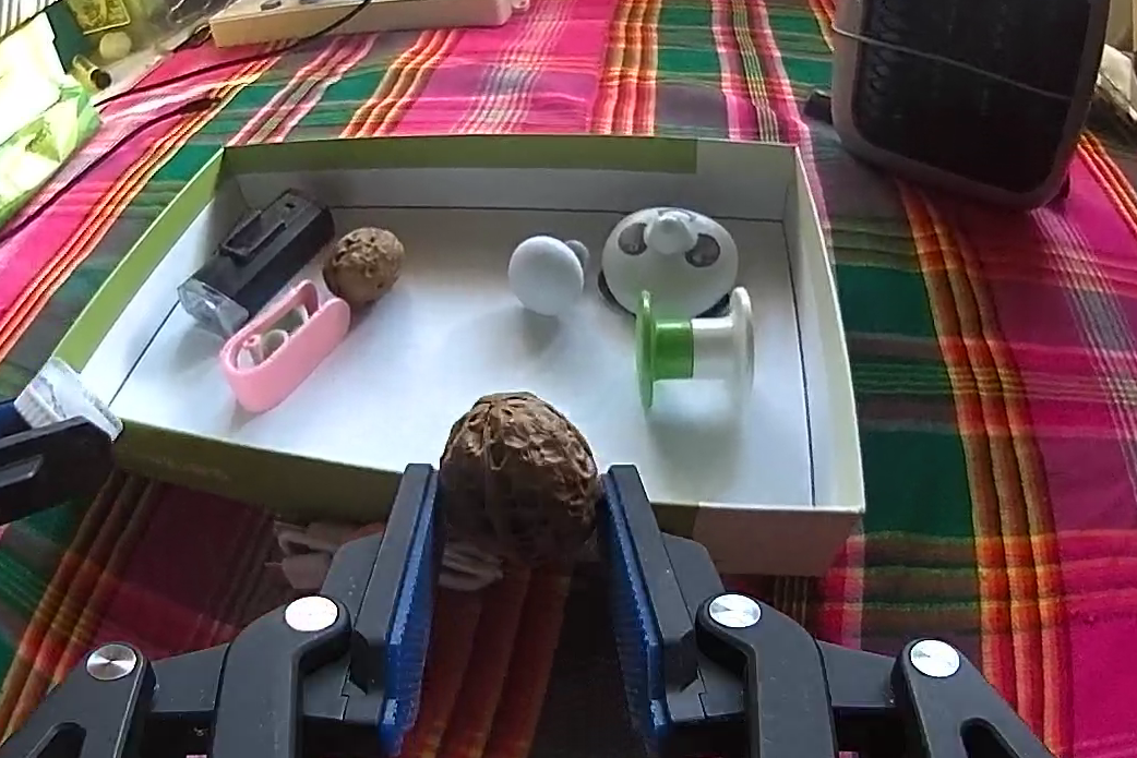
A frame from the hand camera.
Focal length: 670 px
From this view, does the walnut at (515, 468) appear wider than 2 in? No.
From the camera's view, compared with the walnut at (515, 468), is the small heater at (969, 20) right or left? Right.
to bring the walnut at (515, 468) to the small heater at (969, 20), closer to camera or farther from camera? Farther.
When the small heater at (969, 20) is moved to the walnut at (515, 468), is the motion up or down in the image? Down.
